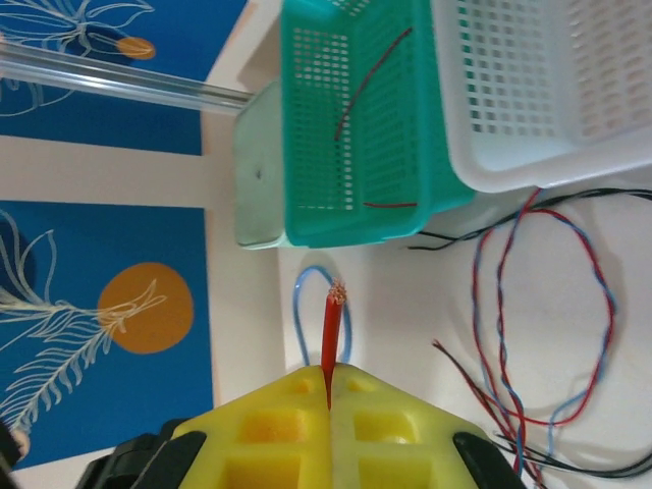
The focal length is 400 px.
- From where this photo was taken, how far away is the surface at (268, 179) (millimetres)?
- 629 mm
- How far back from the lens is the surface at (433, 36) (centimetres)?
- 32.0 cm
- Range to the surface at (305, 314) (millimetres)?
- 704 mm
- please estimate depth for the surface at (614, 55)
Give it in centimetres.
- 28.9 cm
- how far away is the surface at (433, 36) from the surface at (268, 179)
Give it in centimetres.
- 36.2 cm
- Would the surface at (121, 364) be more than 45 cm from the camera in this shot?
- yes
